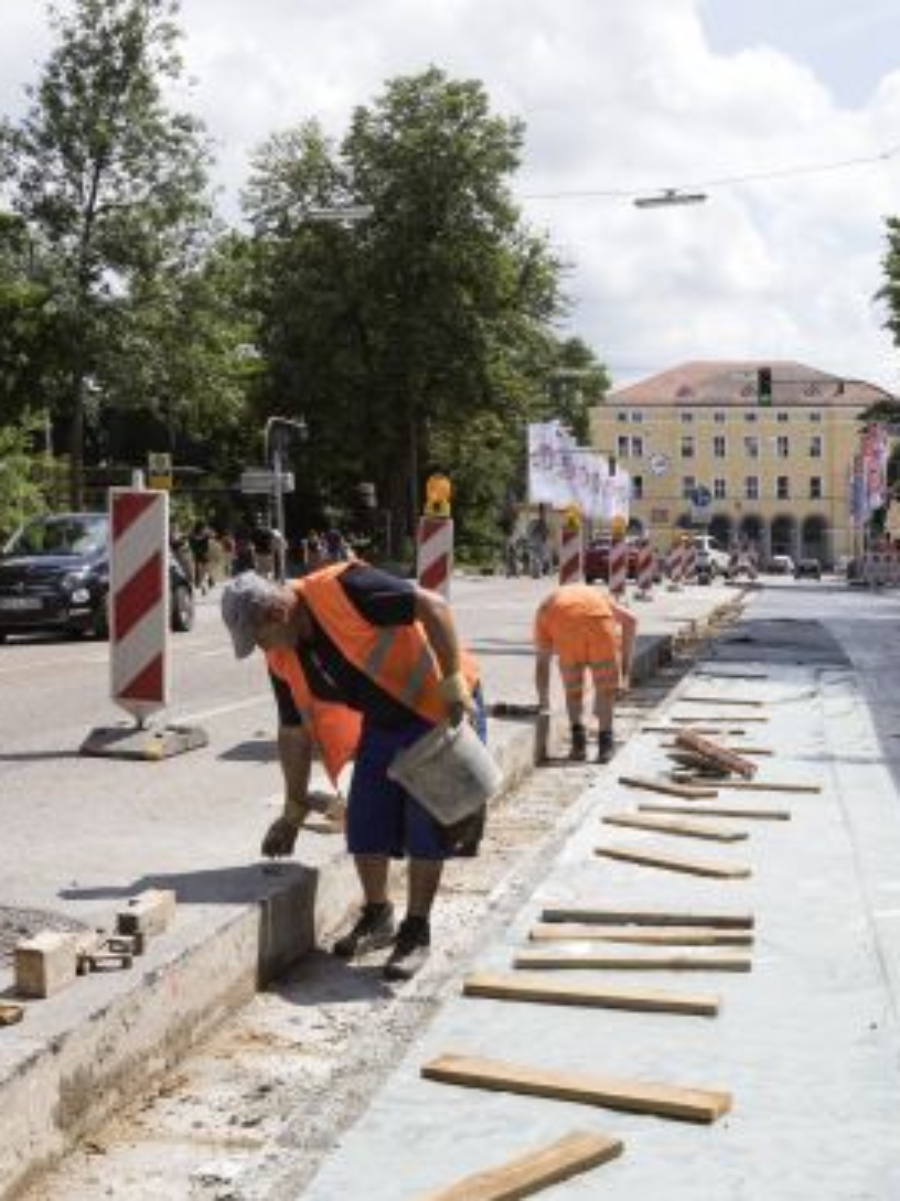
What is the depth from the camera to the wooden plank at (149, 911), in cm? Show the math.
Edges: (116, 914), (175, 914)
True size across the view ≈ 17.1 cm
Size in the image = 175 - 116 = 59 px
Focal length ≈ 1750 px
Depth = focal length × true size / size in the image = 1750 × 17.1 / 59 = 507.2 cm
